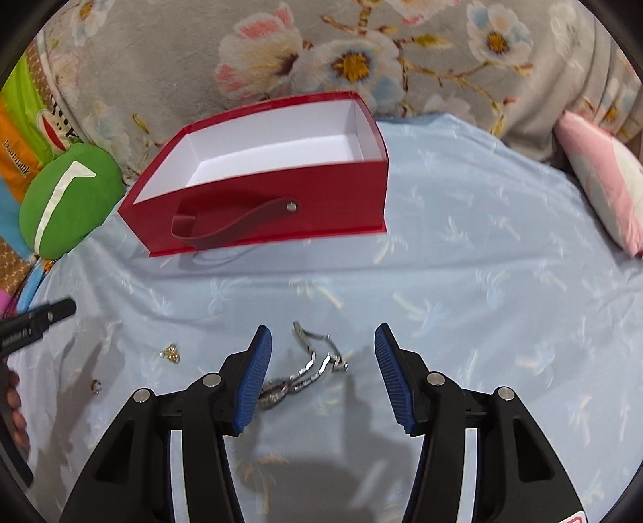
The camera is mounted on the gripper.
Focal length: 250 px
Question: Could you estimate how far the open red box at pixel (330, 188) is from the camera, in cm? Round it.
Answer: 23 cm

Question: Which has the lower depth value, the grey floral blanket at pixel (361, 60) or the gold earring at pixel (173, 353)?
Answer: The gold earring

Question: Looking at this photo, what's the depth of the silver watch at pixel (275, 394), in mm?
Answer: 154 mm

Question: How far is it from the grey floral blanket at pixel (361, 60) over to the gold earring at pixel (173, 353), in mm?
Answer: 517 mm

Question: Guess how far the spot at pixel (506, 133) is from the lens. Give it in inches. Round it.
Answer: 14 in

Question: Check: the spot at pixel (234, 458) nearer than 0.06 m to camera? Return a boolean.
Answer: False

